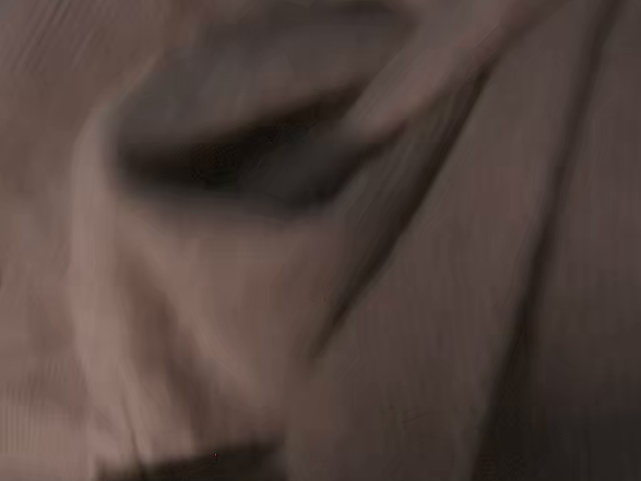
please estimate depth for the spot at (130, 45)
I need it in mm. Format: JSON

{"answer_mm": 85}

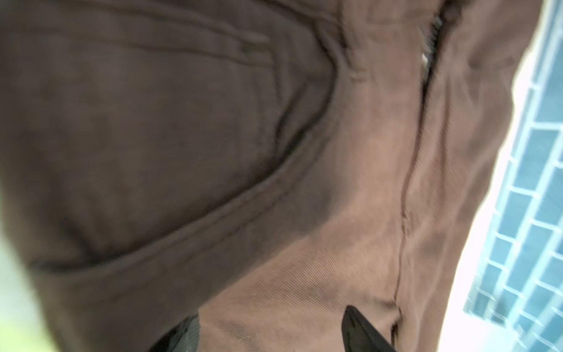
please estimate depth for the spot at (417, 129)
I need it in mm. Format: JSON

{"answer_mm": 138}

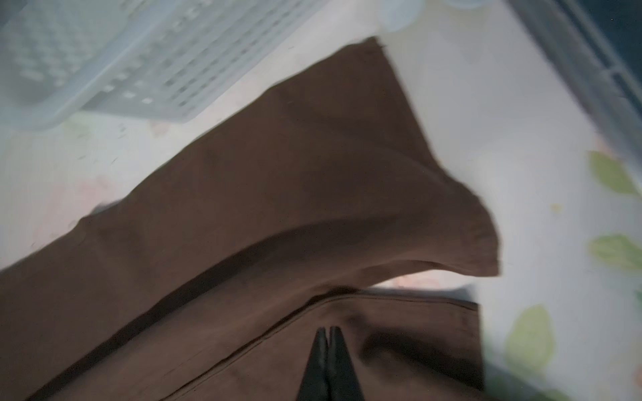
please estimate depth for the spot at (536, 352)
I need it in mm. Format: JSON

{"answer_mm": 169}

